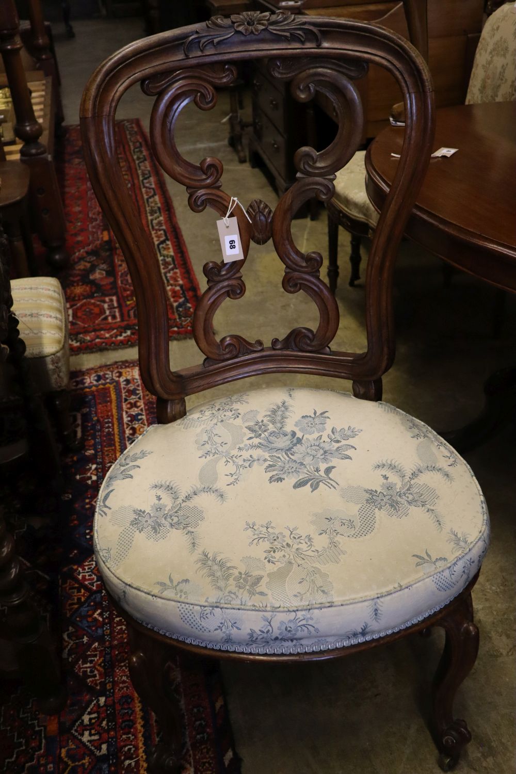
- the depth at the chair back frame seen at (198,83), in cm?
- 127 centimetres.
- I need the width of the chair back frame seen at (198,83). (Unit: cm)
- 44 centimetres.
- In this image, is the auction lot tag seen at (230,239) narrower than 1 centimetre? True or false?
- False.
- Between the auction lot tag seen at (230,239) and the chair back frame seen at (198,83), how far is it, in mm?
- 199 millimetres.
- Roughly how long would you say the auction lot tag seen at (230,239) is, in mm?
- 55 millimetres.
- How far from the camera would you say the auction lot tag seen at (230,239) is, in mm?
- 1360 millimetres.
